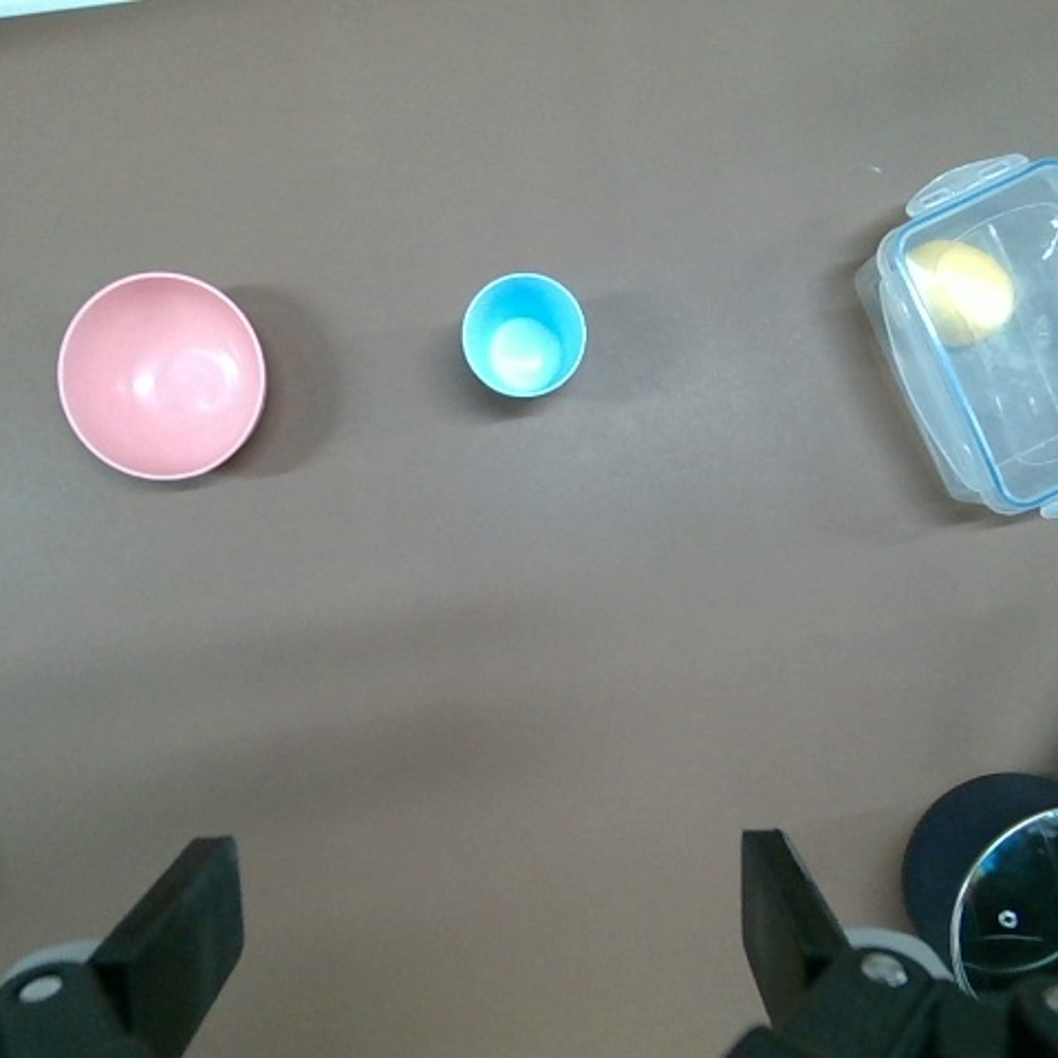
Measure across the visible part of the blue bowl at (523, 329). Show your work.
Actual size ≈ 8.6 cm
Edge pixels: (524, 274), (524, 397)
Apparent size = 397 - 274 = 123 px
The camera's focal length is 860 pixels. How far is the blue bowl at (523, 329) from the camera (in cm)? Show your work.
Distance from the camera = focal length · actual size / apparent size = 860 · 8.6 / 123 = 60.1 cm
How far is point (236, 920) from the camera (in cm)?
14.9
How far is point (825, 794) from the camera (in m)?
0.62
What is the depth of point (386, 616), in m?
0.61
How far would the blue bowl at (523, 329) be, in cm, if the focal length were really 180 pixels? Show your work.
Distance from the camera = focal length · actual size / apparent size = 180 · 8.6 / 123 = 12.6 cm
